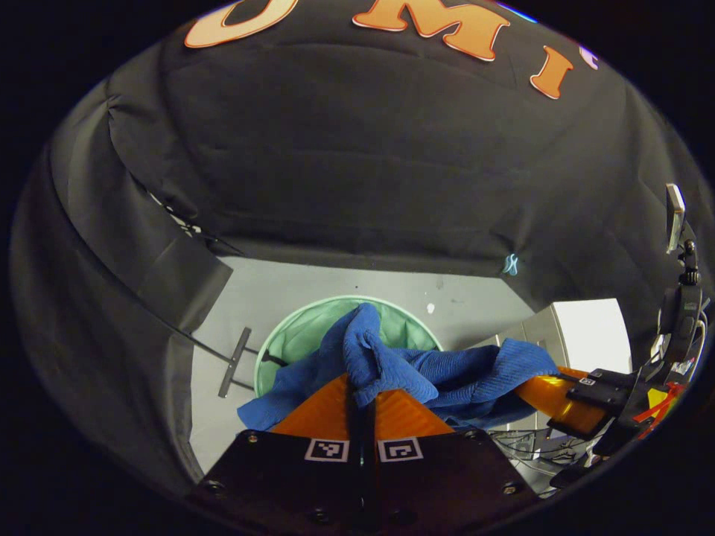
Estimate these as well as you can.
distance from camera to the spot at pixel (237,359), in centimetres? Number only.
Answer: 78.4
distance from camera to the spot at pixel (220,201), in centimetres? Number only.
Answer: 70.4
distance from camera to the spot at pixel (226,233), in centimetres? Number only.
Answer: 86.0
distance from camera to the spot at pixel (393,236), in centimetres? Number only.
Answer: 86.0
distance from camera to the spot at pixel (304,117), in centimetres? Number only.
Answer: 45.6
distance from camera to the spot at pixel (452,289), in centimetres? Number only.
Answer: 106.3
